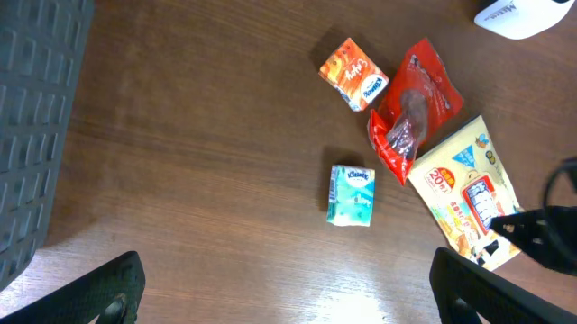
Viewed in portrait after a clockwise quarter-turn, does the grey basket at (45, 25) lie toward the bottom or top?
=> Top.
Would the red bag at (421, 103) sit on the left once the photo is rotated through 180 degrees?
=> Yes.
